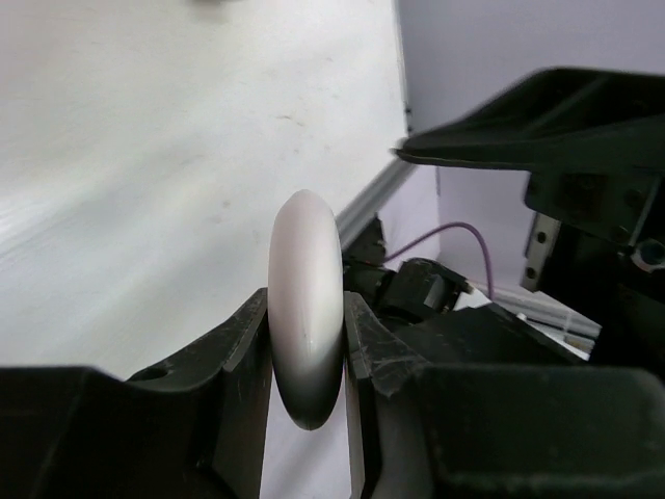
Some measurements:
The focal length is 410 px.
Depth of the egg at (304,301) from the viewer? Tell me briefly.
Close to 109 mm.
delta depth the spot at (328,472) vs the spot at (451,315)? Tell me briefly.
It's 438 mm deeper.
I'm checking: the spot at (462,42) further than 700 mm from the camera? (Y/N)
N
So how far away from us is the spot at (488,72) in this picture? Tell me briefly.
Roughly 537 mm from the viewpoint.
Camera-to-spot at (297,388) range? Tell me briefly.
About 109 mm.
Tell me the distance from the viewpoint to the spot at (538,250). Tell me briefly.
Looks like 197 mm.
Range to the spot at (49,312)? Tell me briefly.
Somewhere near 254 mm.
